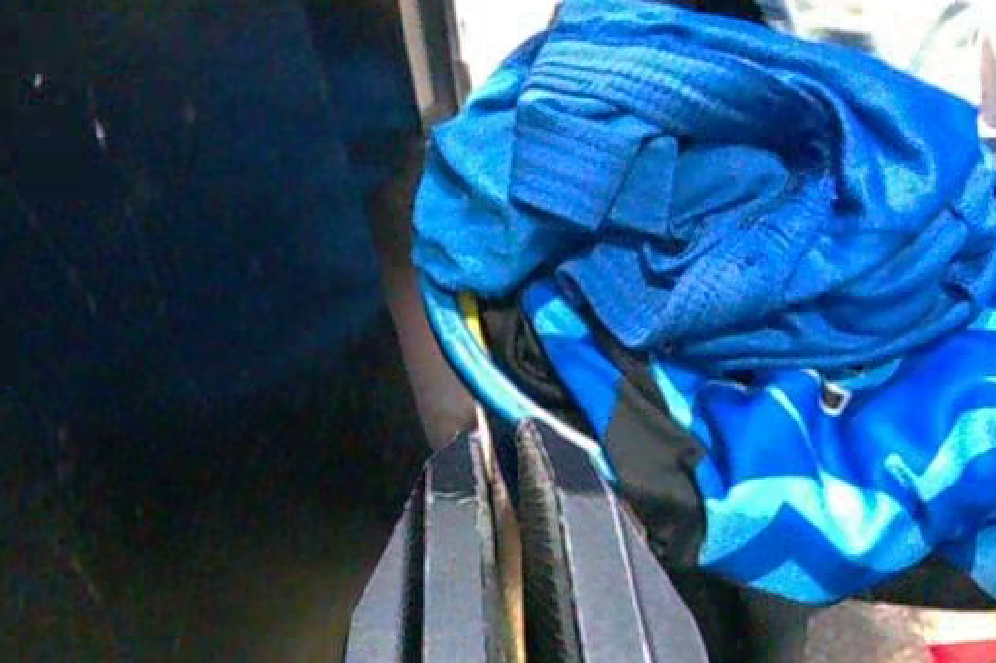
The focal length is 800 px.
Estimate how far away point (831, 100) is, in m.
0.301
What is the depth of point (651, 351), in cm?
34.7
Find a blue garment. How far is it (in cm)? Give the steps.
Pixel: (755, 197)
Edge pixels: (676, 357), (760, 28)
Size in pixels = √((760 - 676)² + (357 - 28)²) = 340 px
True size ≈ 13.8 cm
Distance = focal length · true size / size in pixels = 800 · 13.8 / 340 = 32.5 cm
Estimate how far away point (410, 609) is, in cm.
7.7
